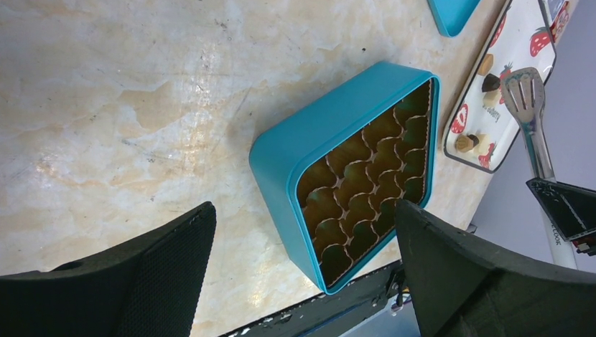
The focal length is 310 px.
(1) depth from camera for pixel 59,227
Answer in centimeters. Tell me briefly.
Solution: Roughly 19.1 cm.
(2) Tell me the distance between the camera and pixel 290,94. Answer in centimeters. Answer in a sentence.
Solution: The depth is 25.8 cm.
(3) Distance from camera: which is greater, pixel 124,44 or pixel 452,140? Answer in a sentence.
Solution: Pixel 452,140, it's more distant.
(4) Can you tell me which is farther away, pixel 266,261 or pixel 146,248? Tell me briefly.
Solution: Probably pixel 266,261.
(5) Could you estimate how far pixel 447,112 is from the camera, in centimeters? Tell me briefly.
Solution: 44.4 cm from the camera.
